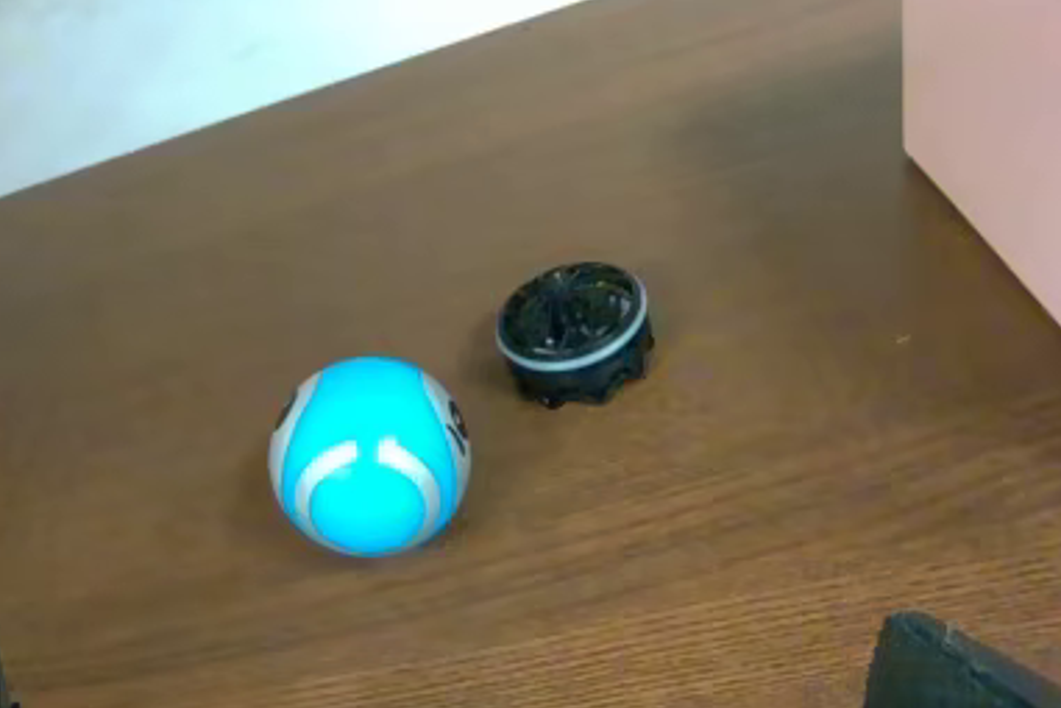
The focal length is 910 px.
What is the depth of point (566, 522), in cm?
27.2
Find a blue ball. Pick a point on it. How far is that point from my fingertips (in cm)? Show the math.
Where the fingertips would meet: pixel (438, 667), depth ≈ 9.5 cm
Blue ball: pixel (368, 458), depth ≈ 25.0 cm
Ahead = object depth − fingertip depth = 25.0 − 9.5 = 15.5 cm
Right of the fingertips ≈ -2.1 cm
Down from the fingertips ≈ -0.3 cm
Distance = √(ahead² + right² + down²) = √(15.5² + (-2.1)² + (-0.3)²) = 15.6 cm
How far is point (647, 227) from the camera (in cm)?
36.9
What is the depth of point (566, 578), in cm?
25.8
